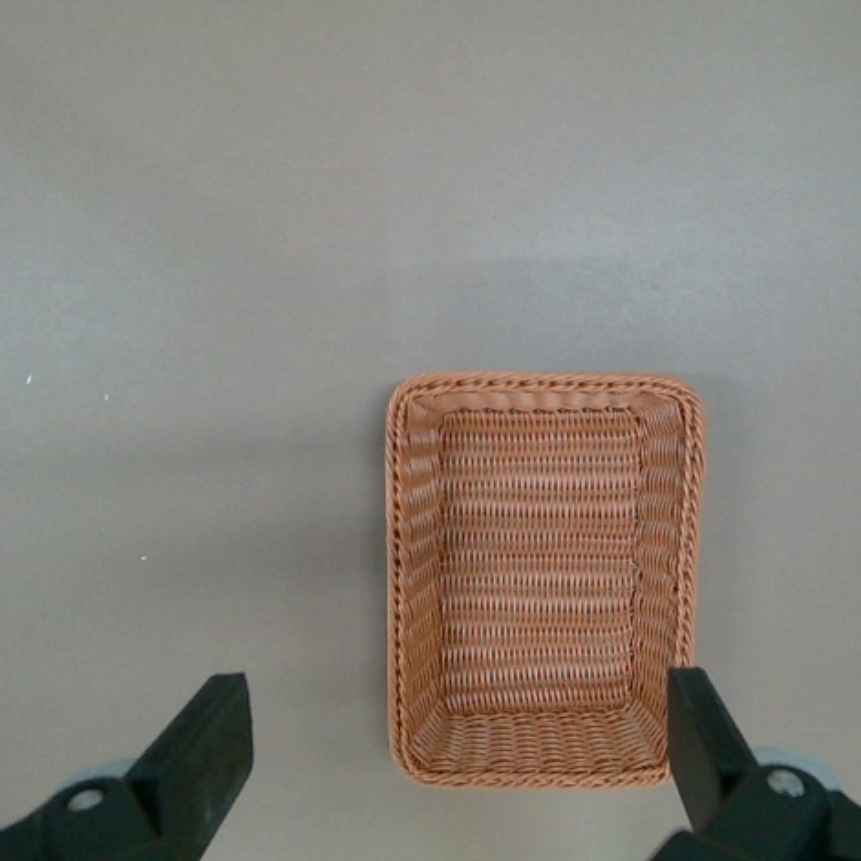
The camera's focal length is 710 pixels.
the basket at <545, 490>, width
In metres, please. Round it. I'd say 0.24 metres.
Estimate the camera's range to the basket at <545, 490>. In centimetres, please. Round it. It's 60 centimetres away.
